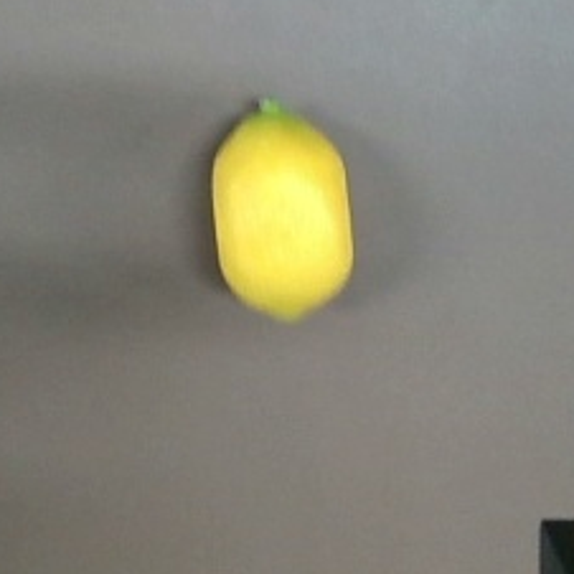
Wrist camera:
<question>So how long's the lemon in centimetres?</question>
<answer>9 cm</answer>
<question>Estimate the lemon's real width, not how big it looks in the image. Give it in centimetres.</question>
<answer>5 cm</answer>
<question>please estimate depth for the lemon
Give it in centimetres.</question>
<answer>39 cm</answer>
